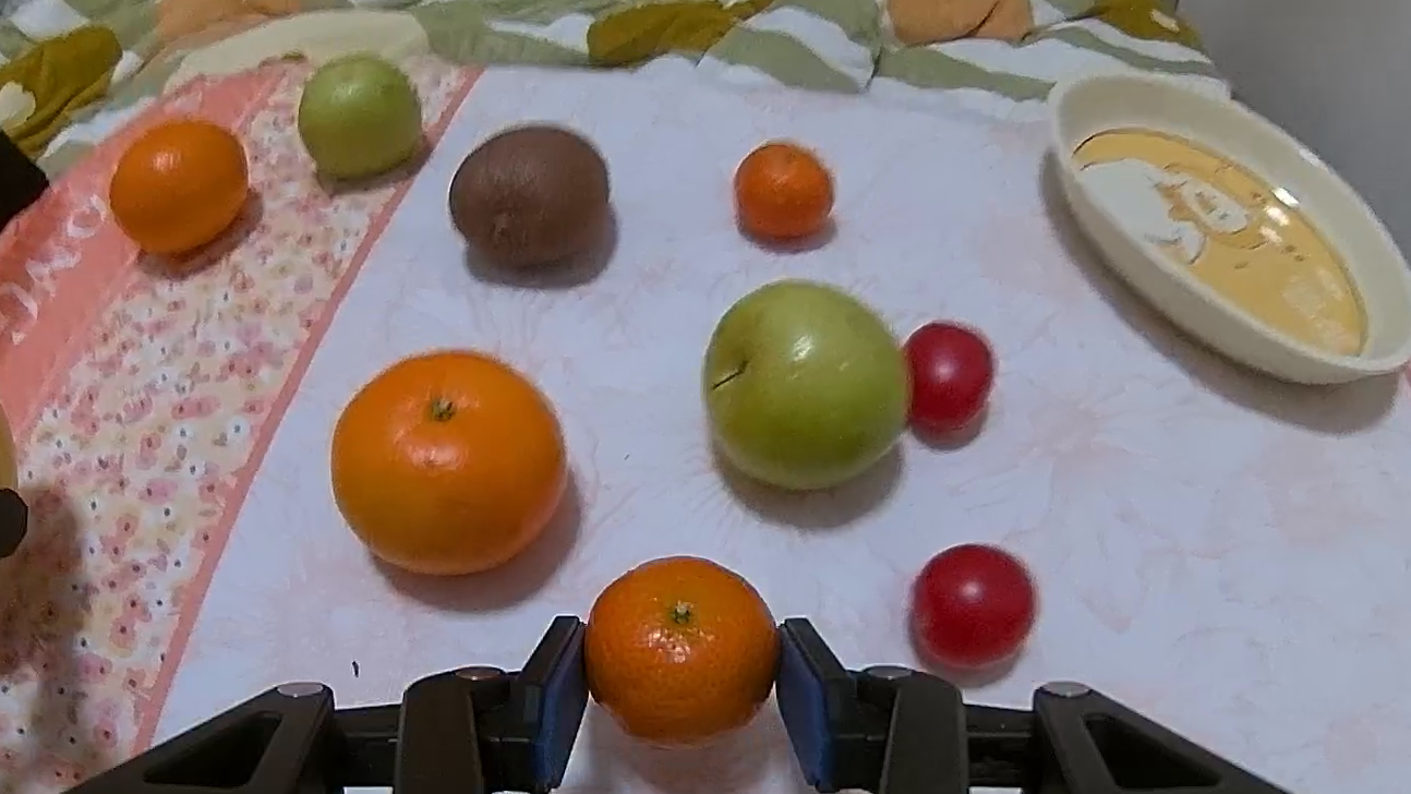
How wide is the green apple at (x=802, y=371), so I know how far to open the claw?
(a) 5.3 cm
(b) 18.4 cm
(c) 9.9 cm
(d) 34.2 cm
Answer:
(a)
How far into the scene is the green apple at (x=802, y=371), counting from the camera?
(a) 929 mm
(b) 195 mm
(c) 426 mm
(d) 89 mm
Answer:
(b)
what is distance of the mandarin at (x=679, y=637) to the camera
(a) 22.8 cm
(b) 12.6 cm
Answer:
(b)
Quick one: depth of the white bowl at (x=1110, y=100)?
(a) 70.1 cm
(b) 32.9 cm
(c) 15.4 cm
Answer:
(b)
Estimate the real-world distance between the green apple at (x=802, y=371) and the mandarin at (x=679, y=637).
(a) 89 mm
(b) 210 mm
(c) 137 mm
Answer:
(a)
